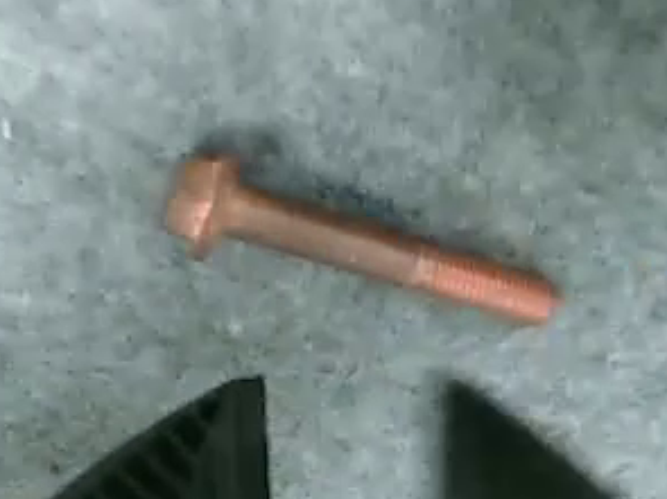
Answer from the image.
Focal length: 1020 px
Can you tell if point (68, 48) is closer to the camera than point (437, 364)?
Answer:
Yes
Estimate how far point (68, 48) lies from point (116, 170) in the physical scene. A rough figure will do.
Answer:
About 2 cm
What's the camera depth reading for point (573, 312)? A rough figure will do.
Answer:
About 20 cm
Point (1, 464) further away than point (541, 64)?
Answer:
Yes
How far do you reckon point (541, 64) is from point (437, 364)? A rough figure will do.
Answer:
About 6 cm
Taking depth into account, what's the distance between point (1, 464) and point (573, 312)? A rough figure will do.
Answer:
About 12 cm
